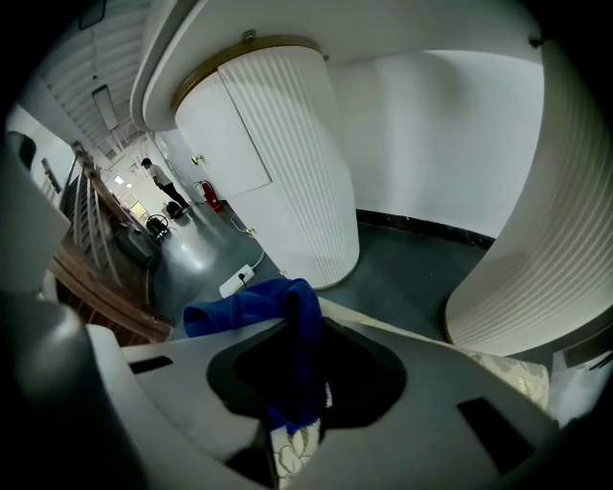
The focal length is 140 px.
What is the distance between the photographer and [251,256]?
90.4 cm

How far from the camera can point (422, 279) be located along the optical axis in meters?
0.48

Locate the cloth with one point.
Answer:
[308, 330]

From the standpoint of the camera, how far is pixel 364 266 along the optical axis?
617mm

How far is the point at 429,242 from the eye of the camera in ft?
1.86

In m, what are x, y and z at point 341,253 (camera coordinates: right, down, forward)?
(0.112, 0.028, 0.478)

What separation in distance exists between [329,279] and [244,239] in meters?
0.80

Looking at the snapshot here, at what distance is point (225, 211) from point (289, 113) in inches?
71.26

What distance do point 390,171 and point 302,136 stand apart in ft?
1.51

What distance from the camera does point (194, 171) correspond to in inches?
65.32

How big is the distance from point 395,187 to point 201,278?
1347 millimetres

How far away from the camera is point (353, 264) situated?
59.0cm

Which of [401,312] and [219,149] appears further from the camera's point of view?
[401,312]

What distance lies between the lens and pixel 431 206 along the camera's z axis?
1.622ft

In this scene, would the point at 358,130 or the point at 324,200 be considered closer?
the point at 324,200

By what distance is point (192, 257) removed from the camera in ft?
3.90

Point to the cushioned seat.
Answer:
(522, 378)

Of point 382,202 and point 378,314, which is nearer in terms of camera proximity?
point 378,314

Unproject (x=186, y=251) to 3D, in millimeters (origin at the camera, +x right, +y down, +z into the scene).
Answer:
(-1383, 71, 1348)
